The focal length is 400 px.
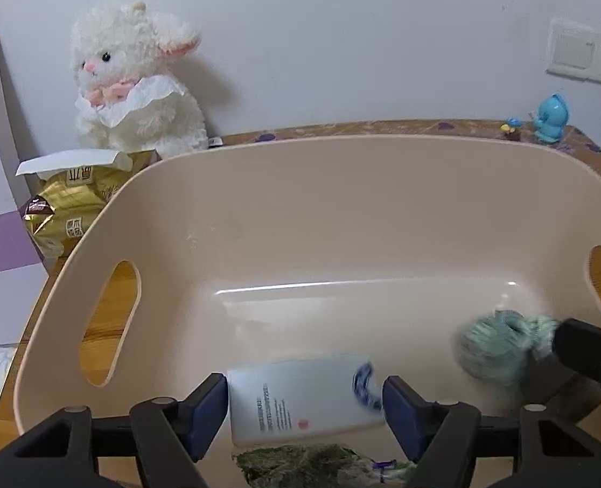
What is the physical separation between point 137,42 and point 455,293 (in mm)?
393

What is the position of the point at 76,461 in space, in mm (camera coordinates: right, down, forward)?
(-45, 42, 62)

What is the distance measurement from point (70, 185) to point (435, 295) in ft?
1.159

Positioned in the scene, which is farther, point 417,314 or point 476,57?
point 476,57

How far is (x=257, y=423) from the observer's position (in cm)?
12.6

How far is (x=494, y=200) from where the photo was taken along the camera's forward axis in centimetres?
25.5

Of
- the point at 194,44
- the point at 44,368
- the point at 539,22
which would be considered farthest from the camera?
the point at 539,22

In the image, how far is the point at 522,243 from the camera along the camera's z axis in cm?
26.7

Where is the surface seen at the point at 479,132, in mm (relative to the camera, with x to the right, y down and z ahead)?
(248, -161, 509)

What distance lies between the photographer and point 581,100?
1.699ft

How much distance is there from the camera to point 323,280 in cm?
30.4

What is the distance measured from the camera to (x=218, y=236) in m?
0.282

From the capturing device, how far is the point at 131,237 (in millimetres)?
230

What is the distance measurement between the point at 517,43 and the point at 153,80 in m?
0.488

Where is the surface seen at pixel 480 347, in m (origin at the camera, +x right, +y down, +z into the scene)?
(0.108, 0.060, 0.218)

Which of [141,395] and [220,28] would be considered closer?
[141,395]

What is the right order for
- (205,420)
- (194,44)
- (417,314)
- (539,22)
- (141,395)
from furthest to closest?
(539,22)
(194,44)
(417,314)
(141,395)
(205,420)

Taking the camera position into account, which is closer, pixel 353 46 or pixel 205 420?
pixel 205 420

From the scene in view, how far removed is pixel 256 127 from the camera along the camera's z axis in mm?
545

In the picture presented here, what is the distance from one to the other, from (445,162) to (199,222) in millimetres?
169

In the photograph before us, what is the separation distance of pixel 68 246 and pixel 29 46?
32.0 centimetres

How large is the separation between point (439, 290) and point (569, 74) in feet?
1.600

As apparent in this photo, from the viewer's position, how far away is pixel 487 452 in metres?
0.082
